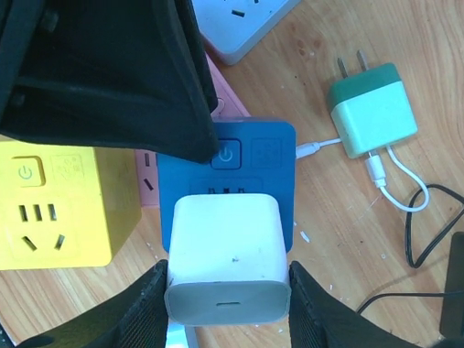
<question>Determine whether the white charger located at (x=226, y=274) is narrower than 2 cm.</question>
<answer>No.</answer>
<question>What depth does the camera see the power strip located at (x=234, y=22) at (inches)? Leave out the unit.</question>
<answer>8.9</answer>
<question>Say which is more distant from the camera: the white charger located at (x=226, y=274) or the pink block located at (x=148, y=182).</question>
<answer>pink block</answer>
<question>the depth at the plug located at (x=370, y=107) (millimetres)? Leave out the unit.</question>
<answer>228</answer>
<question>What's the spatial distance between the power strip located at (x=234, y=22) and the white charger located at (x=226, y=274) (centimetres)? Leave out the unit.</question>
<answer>16.5</answer>
